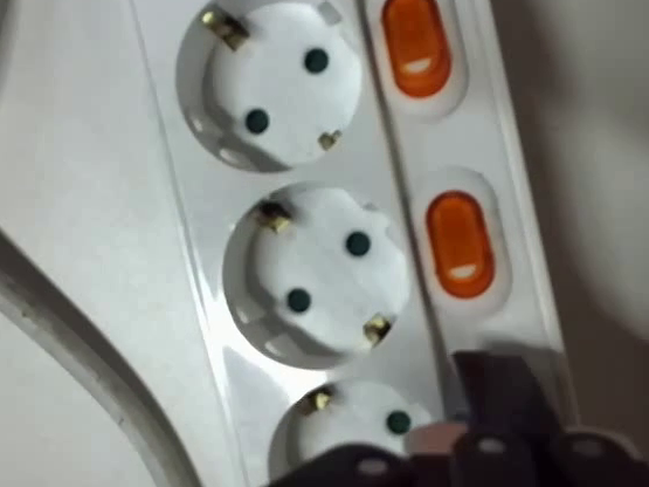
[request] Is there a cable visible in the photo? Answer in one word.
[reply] Yes
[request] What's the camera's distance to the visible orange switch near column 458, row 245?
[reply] 7.0in.
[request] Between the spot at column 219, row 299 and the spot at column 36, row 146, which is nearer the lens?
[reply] The spot at column 219, row 299.
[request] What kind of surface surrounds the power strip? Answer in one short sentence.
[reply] It is surrounded by a plain, pale surface.
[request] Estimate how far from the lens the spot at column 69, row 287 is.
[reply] 9.1in.
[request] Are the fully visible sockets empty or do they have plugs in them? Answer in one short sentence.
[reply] The fully visible sockets are empty.
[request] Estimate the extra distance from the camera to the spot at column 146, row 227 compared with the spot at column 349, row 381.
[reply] 1.6in.
